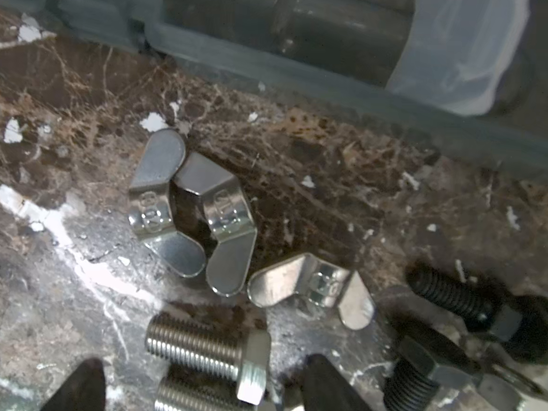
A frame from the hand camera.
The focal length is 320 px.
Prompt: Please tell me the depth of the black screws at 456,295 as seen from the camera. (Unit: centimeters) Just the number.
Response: 13.7

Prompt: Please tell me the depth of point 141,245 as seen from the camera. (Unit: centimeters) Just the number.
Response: 13.0

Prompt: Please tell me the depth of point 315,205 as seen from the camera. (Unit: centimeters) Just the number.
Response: 13.8

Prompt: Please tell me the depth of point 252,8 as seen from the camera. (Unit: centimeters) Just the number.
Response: 12.3

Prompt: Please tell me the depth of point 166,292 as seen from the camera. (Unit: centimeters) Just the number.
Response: 13.5

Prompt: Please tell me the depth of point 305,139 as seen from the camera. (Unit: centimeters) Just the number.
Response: 13.4

